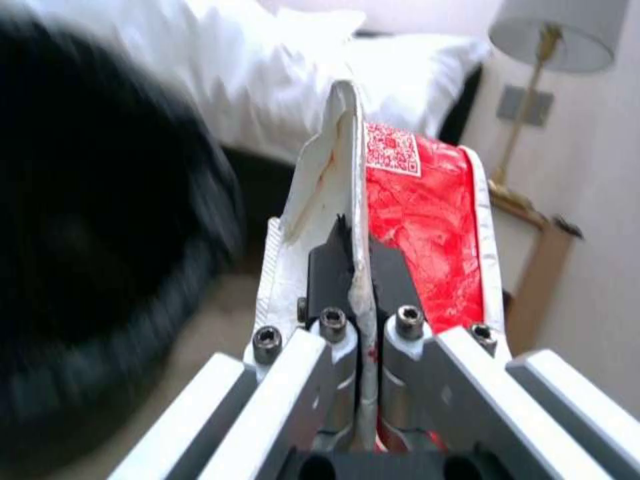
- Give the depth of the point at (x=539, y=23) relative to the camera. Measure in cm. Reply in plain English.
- The distance between the lens and the point at (x=539, y=23) is 84.1 cm.
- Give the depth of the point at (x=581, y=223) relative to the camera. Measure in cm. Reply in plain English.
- The distance between the lens and the point at (x=581, y=223) is 105.2 cm.
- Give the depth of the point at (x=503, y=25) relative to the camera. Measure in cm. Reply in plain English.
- The distance between the lens and the point at (x=503, y=25) is 92.2 cm.
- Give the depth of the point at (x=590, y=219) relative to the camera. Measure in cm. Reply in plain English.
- The distance between the lens and the point at (x=590, y=219) is 103.9 cm.
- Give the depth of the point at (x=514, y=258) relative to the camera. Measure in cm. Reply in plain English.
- The distance between the lens and the point at (x=514, y=258) is 82.9 cm.
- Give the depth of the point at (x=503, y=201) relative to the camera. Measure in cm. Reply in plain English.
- The distance between the lens and the point at (x=503, y=201) is 88.7 cm.
